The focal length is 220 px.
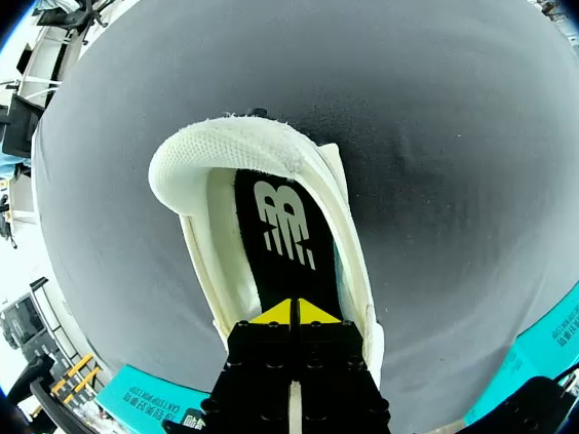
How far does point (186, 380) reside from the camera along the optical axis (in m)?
0.25

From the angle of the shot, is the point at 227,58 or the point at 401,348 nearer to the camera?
the point at 227,58

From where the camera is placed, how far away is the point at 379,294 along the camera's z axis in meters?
0.17

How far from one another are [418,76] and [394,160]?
0.08 metres

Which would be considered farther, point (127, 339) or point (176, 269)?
point (127, 339)

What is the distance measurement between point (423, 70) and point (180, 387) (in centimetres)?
54.6

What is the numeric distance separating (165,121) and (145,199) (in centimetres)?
8.2

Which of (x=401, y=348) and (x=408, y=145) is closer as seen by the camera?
(x=408, y=145)

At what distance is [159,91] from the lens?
166 millimetres

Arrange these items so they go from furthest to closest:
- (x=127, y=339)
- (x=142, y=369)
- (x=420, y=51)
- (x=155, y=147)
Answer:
(x=142, y=369) > (x=127, y=339) > (x=155, y=147) > (x=420, y=51)

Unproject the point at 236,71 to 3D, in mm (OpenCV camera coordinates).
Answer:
(-47, -126, 153)

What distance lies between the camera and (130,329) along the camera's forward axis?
0.25m

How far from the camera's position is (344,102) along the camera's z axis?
146 mm

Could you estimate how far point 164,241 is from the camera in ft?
0.64

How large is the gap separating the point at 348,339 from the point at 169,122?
218mm

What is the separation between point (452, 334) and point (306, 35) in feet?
1.12

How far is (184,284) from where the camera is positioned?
202 mm

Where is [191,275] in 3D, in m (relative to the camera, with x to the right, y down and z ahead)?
(-0.099, 0.059, 0.198)

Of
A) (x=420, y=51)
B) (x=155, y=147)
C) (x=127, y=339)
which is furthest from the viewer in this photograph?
(x=127, y=339)

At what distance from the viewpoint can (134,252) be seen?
0.682ft

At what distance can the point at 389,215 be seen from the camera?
6.19 inches

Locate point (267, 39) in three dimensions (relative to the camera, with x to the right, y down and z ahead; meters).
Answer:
(-0.021, -0.156, 0.143)

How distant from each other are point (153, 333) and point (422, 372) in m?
0.37
